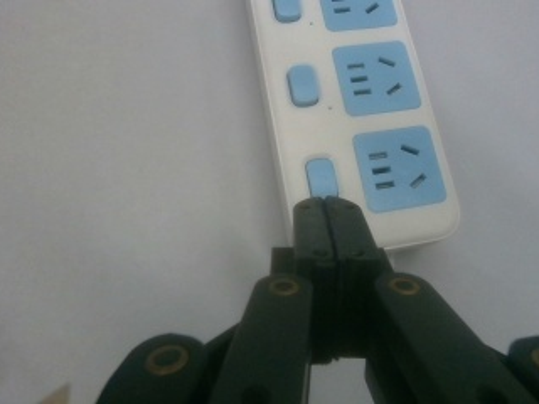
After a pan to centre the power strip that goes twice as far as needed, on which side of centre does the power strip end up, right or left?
left

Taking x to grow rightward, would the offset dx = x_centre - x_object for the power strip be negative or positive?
negative

